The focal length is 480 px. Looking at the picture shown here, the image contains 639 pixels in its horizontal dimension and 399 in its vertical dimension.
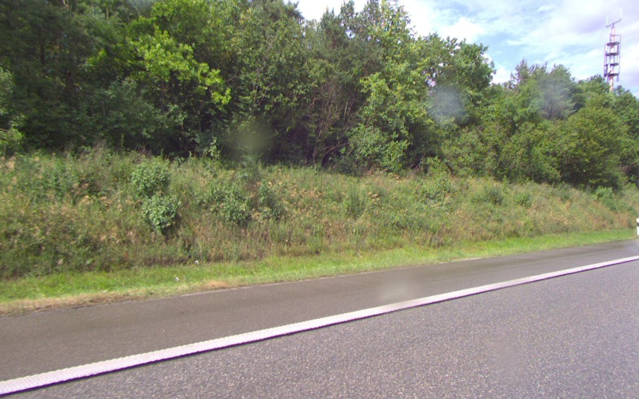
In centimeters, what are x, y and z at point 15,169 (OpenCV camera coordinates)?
(-747, -72, 1163)

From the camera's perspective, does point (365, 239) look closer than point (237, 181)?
No

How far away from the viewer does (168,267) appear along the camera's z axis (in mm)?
11054

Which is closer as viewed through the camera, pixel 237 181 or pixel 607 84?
pixel 237 181

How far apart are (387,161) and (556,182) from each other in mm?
20198

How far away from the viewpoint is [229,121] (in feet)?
61.7

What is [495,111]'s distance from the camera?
4179 cm

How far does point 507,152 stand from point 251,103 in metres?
24.5

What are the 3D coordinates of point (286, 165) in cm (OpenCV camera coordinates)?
(-138, -134, 1995)

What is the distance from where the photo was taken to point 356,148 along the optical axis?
25.4 m

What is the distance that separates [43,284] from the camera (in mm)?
8997

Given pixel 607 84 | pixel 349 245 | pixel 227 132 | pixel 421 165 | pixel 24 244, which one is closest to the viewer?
pixel 24 244

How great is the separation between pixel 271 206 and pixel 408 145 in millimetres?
15865

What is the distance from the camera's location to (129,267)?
10.5m

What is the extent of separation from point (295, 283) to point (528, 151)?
32.3 m

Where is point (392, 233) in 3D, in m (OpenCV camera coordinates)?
(2.59, 1.17, 17.30)

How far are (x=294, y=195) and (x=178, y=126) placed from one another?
18.8 feet

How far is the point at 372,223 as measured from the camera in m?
17.0

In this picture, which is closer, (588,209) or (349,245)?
(349,245)

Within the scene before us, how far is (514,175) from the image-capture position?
35.5 metres

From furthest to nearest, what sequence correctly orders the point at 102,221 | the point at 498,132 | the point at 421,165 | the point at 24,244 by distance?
the point at 498,132, the point at 421,165, the point at 102,221, the point at 24,244

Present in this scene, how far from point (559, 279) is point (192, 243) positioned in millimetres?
8357

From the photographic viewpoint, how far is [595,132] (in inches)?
1542
